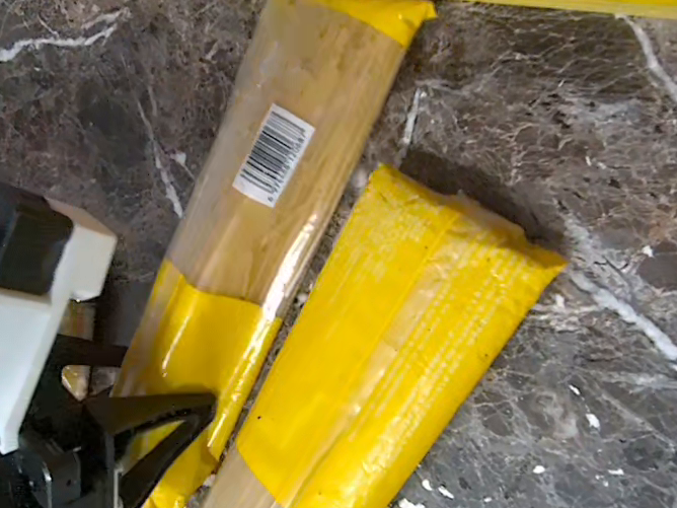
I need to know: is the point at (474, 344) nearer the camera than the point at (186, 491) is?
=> yes
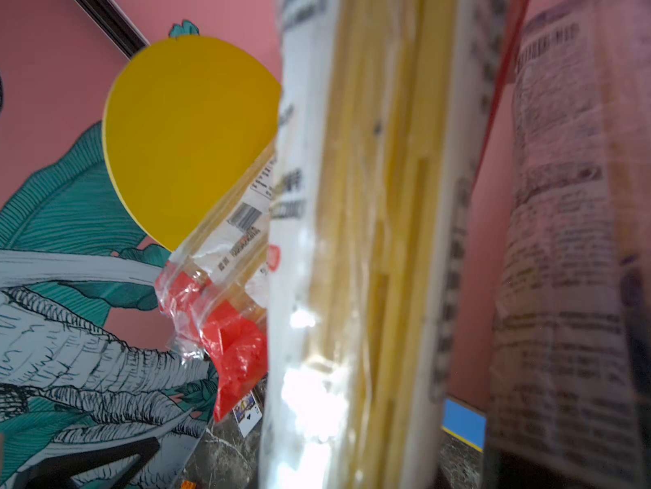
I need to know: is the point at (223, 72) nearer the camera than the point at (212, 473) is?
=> yes
